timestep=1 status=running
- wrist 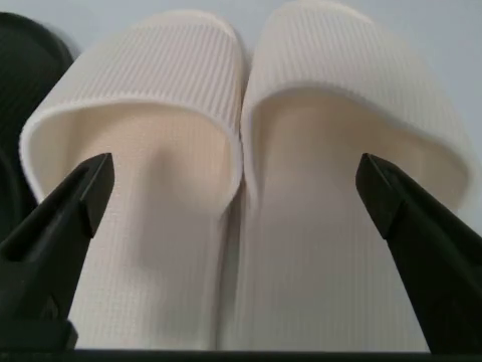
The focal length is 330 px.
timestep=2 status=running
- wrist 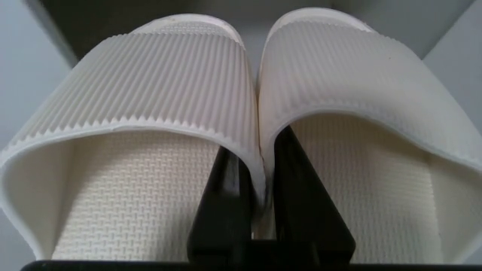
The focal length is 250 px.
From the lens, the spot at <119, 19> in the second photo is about 311 mm away.
